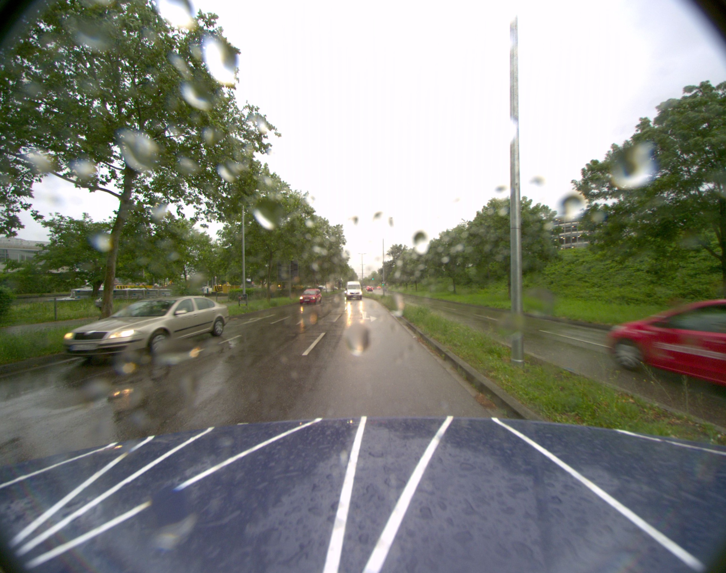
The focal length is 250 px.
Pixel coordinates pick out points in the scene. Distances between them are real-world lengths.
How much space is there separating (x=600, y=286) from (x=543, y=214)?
25.2ft

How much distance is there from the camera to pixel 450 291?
156 ft

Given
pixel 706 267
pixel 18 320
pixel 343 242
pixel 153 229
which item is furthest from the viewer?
pixel 343 242

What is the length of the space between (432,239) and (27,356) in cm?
4045

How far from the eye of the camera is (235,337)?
932 cm

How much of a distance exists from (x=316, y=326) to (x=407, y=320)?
4.02 metres

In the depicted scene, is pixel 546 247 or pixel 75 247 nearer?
pixel 546 247

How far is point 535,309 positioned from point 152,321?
18.8 meters

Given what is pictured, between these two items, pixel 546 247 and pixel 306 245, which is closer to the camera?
pixel 546 247

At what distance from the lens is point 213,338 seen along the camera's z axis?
868 cm

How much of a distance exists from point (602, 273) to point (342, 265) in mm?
48604

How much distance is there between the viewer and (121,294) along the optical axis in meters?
28.1

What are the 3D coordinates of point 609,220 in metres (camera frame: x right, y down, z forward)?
(10.18, -2.87, 10.60)

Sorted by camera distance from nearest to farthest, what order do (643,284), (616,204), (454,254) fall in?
1. (616,204)
2. (643,284)
3. (454,254)

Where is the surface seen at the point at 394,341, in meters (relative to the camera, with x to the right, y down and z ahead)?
(0.91, 1.58, 7.72)

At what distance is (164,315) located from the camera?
7.07 metres

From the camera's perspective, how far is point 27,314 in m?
14.6

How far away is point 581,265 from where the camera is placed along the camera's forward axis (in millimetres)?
26285

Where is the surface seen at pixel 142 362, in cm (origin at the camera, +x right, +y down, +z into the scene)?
(-533, 176, 612)

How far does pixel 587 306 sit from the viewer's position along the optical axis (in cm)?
1597

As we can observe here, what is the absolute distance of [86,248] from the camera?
23533mm

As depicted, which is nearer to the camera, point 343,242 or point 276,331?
point 276,331

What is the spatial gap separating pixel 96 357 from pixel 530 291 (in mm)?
30496
